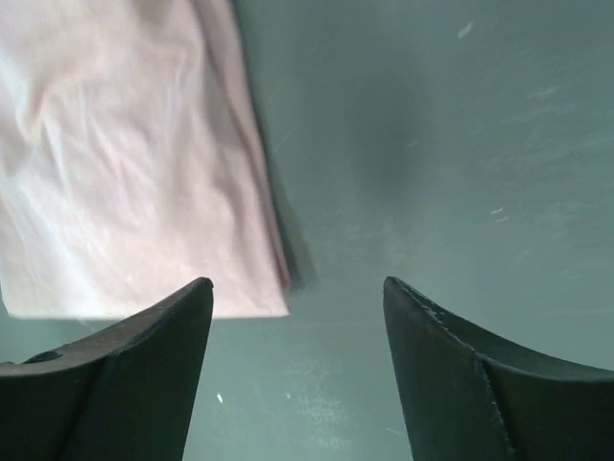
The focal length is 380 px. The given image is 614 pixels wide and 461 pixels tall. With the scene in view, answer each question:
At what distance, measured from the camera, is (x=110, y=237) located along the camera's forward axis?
0.212m

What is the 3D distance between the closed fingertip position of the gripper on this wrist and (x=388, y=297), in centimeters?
3.5

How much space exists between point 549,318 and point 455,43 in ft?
0.483

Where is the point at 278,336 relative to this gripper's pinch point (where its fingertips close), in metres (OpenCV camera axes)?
(-0.016, 0.050, 0.108)

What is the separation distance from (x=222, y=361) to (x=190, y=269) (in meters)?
0.102

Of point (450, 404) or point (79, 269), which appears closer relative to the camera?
point (450, 404)

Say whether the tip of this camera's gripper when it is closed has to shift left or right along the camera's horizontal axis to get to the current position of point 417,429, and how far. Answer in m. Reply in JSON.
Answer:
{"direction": "right", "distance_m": 0.035}

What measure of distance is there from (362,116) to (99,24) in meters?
0.142

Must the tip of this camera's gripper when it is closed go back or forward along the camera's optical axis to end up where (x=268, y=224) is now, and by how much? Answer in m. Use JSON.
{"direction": "forward", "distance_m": 0.071}

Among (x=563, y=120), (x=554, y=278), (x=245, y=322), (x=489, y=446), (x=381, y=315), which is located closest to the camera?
(x=489, y=446)

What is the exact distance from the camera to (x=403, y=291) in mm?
125

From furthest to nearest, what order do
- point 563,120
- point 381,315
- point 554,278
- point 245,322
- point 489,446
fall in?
point 245,322 → point 381,315 → point 554,278 → point 563,120 → point 489,446

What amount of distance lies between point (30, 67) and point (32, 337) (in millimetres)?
255

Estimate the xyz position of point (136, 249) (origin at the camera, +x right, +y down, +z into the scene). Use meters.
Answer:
(-0.096, 0.009, 0.212)

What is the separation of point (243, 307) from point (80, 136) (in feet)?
0.427

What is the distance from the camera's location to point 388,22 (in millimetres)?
168

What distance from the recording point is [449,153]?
18.2 cm

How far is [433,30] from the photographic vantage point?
16.4 centimetres

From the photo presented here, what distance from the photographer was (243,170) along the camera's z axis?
0.203m

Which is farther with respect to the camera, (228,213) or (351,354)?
(351,354)

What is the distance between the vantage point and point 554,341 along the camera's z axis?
202 millimetres

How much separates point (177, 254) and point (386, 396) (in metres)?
0.163

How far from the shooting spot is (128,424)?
76 millimetres

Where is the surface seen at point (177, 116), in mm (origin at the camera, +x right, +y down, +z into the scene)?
(-64, -58, 187)

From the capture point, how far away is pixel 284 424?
0.947ft

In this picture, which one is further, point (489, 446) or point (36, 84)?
point (36, 84)

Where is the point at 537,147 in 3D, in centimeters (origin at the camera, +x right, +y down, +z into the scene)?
(10.5, -3.9, 17.0)
